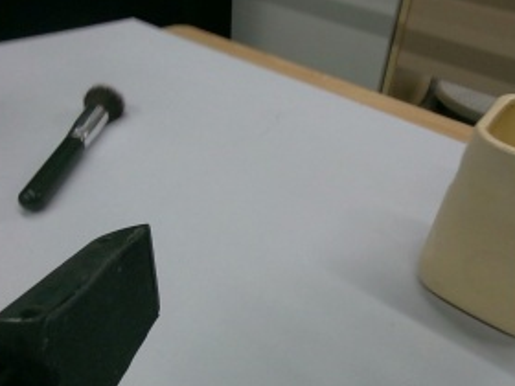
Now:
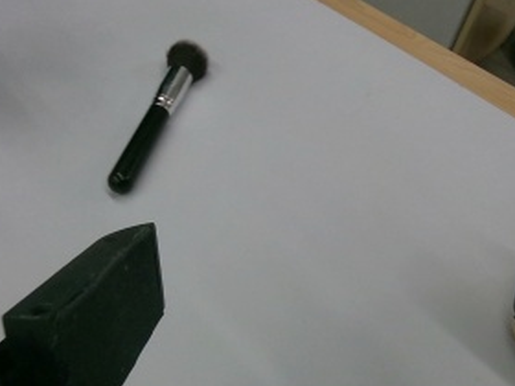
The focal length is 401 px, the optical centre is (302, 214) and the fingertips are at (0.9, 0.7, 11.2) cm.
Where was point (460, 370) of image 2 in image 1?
[376, 319]
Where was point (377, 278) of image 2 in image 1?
[292, 254]
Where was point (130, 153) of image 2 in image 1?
[43, 176]
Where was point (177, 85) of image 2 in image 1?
[93, 120]
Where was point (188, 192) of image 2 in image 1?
[103, 203]
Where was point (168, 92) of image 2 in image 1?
[84, 125]
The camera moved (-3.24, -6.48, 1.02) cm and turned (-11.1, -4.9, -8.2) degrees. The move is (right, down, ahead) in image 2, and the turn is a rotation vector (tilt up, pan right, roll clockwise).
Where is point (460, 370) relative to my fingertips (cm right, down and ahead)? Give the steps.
Match in image 1: (376, 319)
Lens distortion: small
Without the rotation = (376, 319) rotated by (11.1, 4.9, 8.2) degrees = (399, 252)
Disparity in y = 252 − 370 = -118 px
Pixels from centre = 252 − 214 = 38 px
Depth = (focal length × move down − pixels from centre × move ahead) ÷ disparity = (401 × (-6.48) − 38 × 1.02) ÷ (-118) = (-2598.48 − 38.76) ÷ (-118) = -2637.24 ÷ (-118) = 22.3 cm
Right of the camera = (x − centre x) × depth ÷ focal length = (460 − 302) × 22.3 ÷ 401 = 8.8 cm
Down from the camera = (y − centre y) × depth ÷ focal length = (370 − 214) × 22.3 ÷ 401 = 8.7 cm
From the fingertips = (right, down, depth) − fingertips = (8.8, 8.7, 22.3) − (0.9, 0.7, 11.2) = (7.9, 8.0, 11.1) cm
Between the fingers? no
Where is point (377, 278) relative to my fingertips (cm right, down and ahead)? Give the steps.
Match in image 1: (292, 254)
Lens distortion: small
Without the rotation = (292, 254) rotated by (11.1, 4.9, 8.2) degrees = (326, 177)
Disparity in y = 177 − 278 = -101 px
Pixels from centre = 177 − 214 = -37 px
Depth = (focal length × move down − pixels from centre × move ahead) ÷ disparity = (401 × (-6.48) − (-37) × 1.02) ÷ (-101) = (-2598.48 − (-37.74)) ÷ (-101) = -2560.74 ÷ (-101) = 25.4 cm
Right of the camera = (x − centre x) × depth ÷ focal length = (377 − 302) × 25.4 ÷ 401 = 4.8 cm
Down from the camera = (y − centre y) × depth ÷ focal length = (278 − 214) × 25.4 ÷ 401 = 4.1 cm
From the fingertips = (right, down, depth) − fingertips = (4.8, 4.1, 25.4) − (0.9, 0.7, 11.2) = (3.9, 3.4, 14.2) cm
Between the fingers? no
